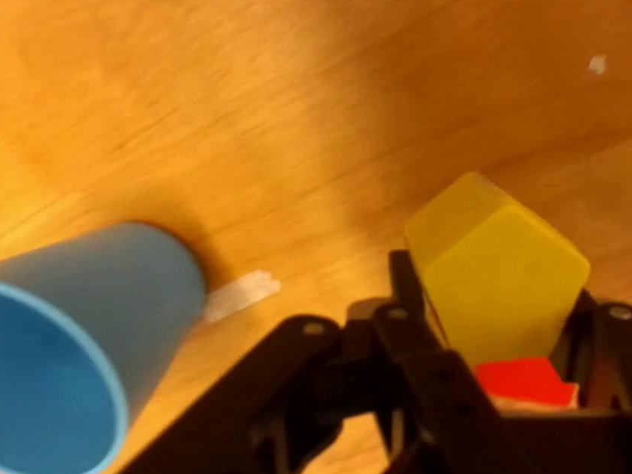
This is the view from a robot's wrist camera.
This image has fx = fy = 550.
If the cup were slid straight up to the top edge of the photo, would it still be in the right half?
no
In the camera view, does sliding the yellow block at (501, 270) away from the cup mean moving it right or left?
right
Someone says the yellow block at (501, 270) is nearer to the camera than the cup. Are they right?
yes
